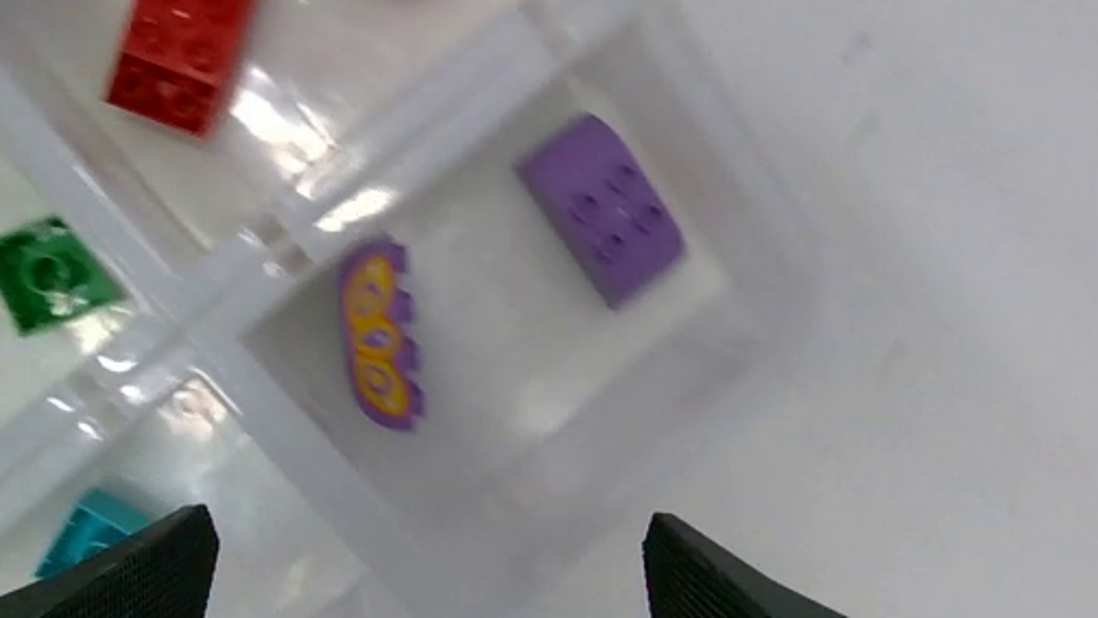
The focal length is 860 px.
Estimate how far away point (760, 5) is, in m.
0.30
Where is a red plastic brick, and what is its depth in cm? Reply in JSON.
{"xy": [193, 9], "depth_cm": 25.8}
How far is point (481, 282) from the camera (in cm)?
30.7
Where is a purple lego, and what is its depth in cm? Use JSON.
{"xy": [581, 175], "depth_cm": 28.5}
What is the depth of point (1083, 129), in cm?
32.1
